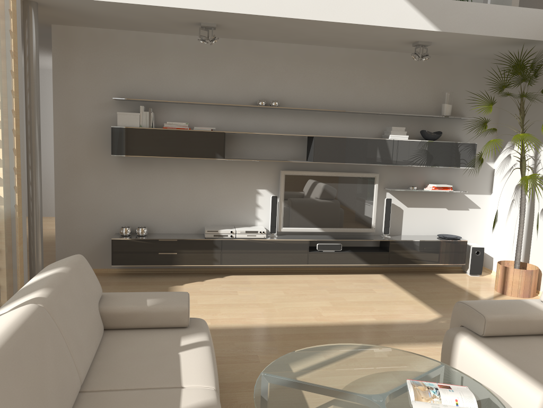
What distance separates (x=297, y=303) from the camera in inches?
183

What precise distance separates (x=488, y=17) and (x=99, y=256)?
190 inches

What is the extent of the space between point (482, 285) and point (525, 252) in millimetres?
623

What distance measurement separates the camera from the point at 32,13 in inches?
162

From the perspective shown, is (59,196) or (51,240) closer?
(59,196)

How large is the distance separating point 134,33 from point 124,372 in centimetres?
397

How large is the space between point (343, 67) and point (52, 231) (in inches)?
206

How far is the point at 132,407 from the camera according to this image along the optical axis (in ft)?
6.56

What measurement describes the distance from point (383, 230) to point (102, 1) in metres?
3.93

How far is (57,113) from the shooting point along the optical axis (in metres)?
5.11

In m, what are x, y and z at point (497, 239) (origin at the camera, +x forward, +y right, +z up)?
(5.99, 2.88, -0.46)

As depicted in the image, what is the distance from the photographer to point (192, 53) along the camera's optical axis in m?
5.26

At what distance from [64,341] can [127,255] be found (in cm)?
316

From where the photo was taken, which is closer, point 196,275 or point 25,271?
point 25,271

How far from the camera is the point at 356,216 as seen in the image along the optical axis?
18.9ft

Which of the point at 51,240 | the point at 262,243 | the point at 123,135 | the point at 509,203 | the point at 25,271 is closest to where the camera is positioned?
the point at 25,271

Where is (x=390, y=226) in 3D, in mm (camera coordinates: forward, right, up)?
(5955, 1501, -279)

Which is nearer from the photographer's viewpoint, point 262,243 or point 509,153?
point 262,243

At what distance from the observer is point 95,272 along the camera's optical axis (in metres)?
5.37

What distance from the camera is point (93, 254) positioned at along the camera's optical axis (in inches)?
212

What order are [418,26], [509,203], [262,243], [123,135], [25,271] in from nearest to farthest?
[25,271] < [418,26] < [123,135] < [262,243] < [509,203]

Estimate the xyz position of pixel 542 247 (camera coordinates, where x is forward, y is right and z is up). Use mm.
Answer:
(5241, 3017, -482)

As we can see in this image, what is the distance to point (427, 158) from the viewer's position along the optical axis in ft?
18.4
